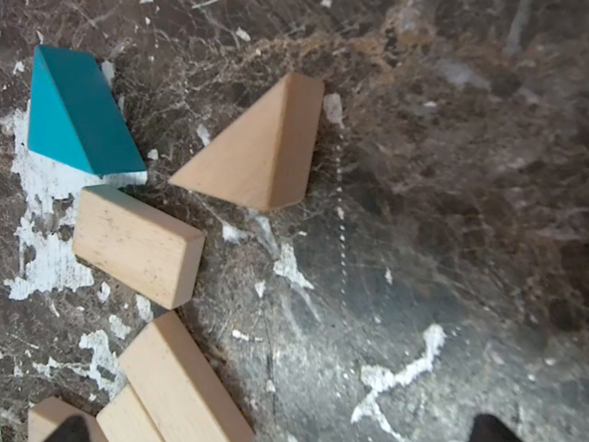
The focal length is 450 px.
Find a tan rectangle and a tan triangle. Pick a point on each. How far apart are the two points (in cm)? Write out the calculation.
Tan rectangle: at (128, 239), depth ≈ 18.5 cm
Tan triangle: at (253, 166), depth ≈ 13.9 cm
Gap across the image ≈ 6.0 cm
Depth gap = 18.5 - 13.9 = 4.6 cm
Straight-line distance = sqrt(gap across the image^2 + depth gap^2) = sqrt(6.0^2 + 4.6^2) = 7.6 cm
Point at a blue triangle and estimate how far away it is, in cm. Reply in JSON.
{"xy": [79, 132], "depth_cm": 17.5}
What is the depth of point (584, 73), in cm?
12.4
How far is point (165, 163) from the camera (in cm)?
19.3
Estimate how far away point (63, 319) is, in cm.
23.1
